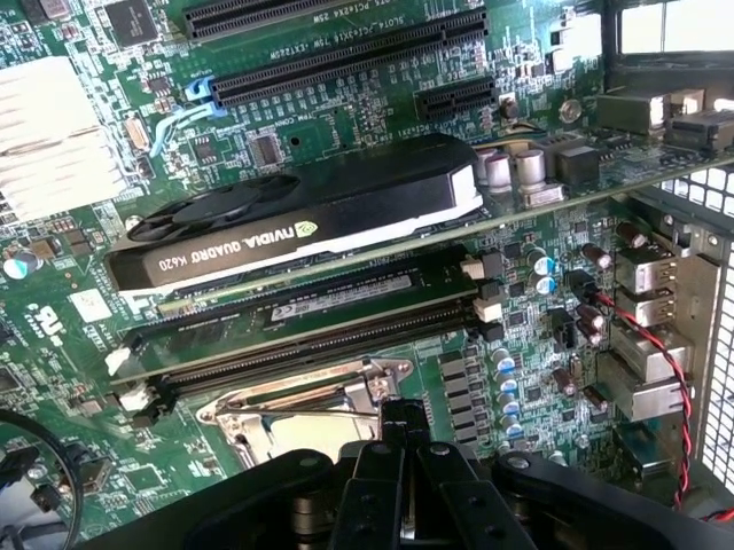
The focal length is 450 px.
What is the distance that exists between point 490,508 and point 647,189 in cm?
12.4

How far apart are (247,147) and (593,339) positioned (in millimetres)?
160

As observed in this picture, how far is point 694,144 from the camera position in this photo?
0.106 m

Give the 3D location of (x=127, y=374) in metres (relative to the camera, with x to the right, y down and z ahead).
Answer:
(-0.085, 0.033, 0.159)

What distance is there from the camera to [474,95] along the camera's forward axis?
14.7cm

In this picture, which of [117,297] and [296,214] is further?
[117,297]

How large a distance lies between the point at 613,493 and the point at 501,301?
0.315ft

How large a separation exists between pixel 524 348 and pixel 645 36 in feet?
0.419

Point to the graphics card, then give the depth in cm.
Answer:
(298,219), 9.8 cm

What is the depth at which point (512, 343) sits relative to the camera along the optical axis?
204 millimetres

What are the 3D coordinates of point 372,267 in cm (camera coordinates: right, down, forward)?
(0.2, -0.5, 18.1)

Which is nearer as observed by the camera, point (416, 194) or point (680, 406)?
point (416, 194)

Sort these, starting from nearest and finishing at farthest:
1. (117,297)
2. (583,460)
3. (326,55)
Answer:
(326,55) < (117,297) < (583,460)

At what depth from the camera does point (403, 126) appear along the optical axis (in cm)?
15.9

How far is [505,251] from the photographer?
183 mm

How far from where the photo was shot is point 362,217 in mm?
99

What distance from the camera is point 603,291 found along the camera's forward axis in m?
0.196

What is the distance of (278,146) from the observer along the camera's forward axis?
0.518 feet
